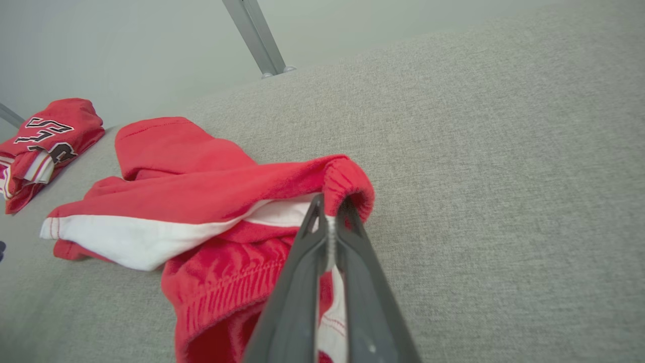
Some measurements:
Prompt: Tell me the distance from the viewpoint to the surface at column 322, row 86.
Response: ~28.5 cm

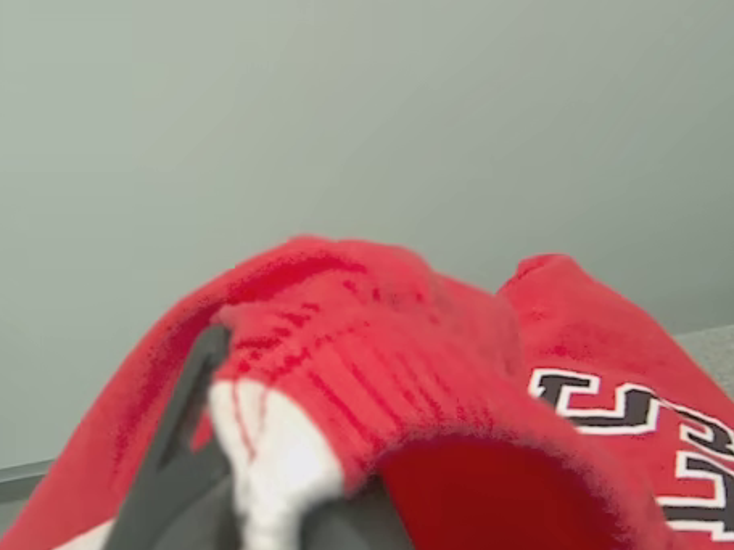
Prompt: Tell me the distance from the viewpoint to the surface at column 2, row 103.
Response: ~54.7 cm

